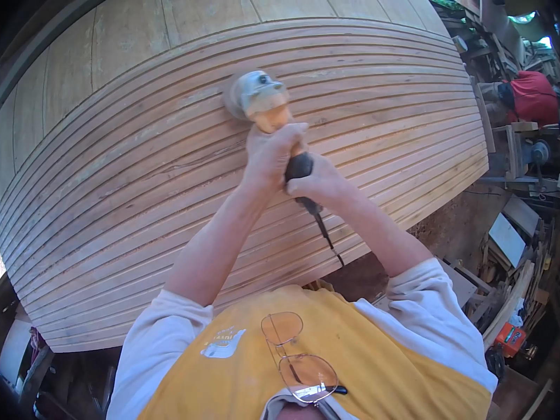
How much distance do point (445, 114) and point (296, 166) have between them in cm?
58.4

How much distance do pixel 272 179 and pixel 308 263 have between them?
237mm

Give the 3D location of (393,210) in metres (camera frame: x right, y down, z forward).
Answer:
(0.294, 0.001, 0.504)

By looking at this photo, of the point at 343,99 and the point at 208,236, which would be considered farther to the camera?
the point at 343,99

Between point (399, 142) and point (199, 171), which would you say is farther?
point (399, 142)

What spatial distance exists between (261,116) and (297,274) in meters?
0.337

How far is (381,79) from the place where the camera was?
0.436 metres

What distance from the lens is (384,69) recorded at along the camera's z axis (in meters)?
0.432

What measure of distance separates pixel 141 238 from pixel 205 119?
0.276 m

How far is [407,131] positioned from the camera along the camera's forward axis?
473 mm

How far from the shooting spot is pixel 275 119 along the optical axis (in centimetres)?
31.2

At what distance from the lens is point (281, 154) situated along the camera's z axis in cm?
30.0

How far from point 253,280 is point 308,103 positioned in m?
0.397

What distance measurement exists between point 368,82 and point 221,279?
53.7cm

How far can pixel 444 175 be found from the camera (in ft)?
1.730

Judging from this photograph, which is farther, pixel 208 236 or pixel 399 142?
pixel 399 142

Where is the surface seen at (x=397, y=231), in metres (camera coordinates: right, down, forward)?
(0.181, 0.033, 0.296)

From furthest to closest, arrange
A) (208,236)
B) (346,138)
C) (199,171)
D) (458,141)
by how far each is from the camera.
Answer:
(458,141) → (346,138) → (199,171) → (208,236)

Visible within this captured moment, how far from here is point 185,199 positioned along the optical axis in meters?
0.396

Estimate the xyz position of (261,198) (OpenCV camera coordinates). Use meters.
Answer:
(-0.027, -0.017, 0.310)

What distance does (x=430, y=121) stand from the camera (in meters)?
0.484

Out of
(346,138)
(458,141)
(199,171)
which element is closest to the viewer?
(199,171)

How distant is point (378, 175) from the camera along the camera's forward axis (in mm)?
478
